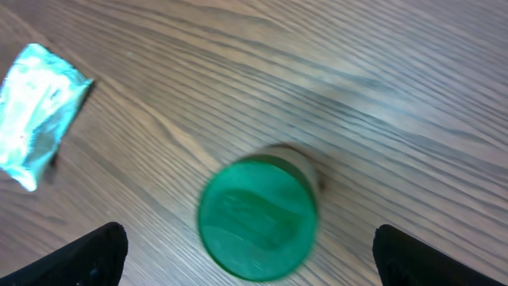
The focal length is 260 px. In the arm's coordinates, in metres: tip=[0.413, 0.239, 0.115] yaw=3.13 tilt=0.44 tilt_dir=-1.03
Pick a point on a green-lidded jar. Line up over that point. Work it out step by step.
Green-lidded jar: pixel (258, 213)
Where the gripper would land: (269, 206)
Gap right in the picture ≈ -0.006 m
Gap up in the picture ≈ -0.004 m
Picture right, in the arm's axes = (cos(yaw), sin(yaw)) = (cos(3.13), sin(3.13)) = (-1.000, 0.012)
Picture up, in the arm's axes = (-sin(yaw), cos(yaw)) = (-0.012, -1.000)
Move = gap right * picture right + gap up * picture up = -0.006 * (-1.000, 0.012) + (-0.004) * (-0.012, -1.000) = (0.006, 0.004) m
New position = tip + move = (0.413, 0.239) + (0.006, 0.004) = (0.419, 0.243) m
Distance to move = sqrt(0.006^2 + 0.004^2) = 0.007 m
Already lined up (within 0.02 m)? 0.007 < 0.02, so yes
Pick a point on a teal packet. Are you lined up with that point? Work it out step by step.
Teal packet: pixel (44, 86)
Where the gripper would land: (269, 206)
Gap right in the picture ≈ -0.234 m
Gap up in the picture ≈ 0.077 m
Picture right, in the arm's axes = (cos(yaw), sin(yaw)) = (cos(3.13), sin(3.13)) = (-1.000, 0.012)
Picture up, in the arm's axes = (-sin(yaw), cos(yaw)) = (-0.012, -1.000)
Move = gap right * picture right + gap up * picture up = -0.234 * (-1.000, 0.012) + 0.077 * (-0.012, -1.000) = (0.233, -0.080) m
New position = tip + move = (0.413, 0.239) + (0.233, -0.080) = (0.646, 0.159) m
Distance to move = sqrt(0.233^2 + (-0.080)^2) = 0.246 m
Lined up (within 0.02 m)? 0.246 >= 0.02, so no
